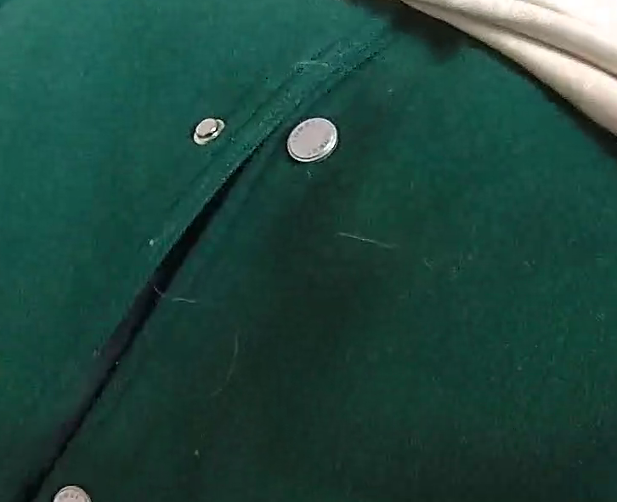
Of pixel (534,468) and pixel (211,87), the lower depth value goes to pixel (534,468).
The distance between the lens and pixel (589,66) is 0.13 m.
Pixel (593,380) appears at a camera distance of 0.10 m.
